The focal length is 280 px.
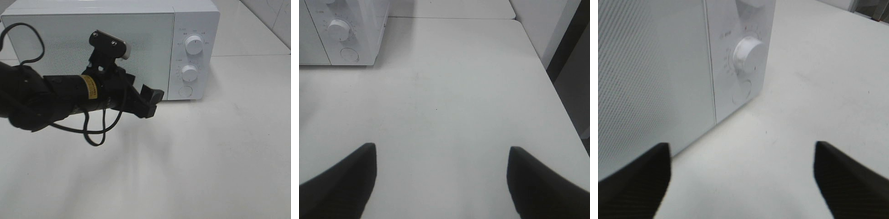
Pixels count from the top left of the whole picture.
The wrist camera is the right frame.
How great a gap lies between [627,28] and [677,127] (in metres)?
0.099

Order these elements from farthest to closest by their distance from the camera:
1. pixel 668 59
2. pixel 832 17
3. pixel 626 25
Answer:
1. pixel 832 17
2. pixel 668 59
3. pixel 626 25

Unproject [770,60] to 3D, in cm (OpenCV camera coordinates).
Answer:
(3.8, -6.6, 38.3)

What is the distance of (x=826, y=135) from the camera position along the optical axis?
288 mm

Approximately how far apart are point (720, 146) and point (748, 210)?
0.229 feet

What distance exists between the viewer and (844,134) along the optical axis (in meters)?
0.290

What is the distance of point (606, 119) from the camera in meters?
0.172

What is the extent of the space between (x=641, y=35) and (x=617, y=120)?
0.058m

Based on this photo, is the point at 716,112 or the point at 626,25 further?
the point at 716,112

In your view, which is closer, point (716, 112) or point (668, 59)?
point (668, 59)

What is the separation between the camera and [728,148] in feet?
0.887

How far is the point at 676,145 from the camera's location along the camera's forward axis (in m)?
0.244

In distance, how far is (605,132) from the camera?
0.177 metres

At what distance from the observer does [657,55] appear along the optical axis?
6.94 inches

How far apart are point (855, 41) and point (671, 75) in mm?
333

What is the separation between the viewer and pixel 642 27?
158 mm

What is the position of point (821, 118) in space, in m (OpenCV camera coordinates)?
(0.087, 0.011, 0.305)
